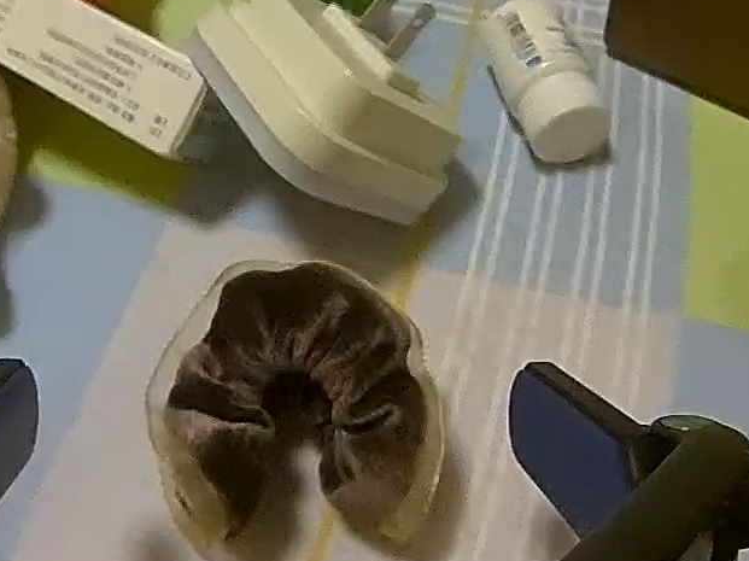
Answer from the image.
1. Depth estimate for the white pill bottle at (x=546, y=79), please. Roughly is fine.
25 centimeters.
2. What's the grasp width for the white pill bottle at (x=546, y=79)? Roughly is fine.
3 centimeters.
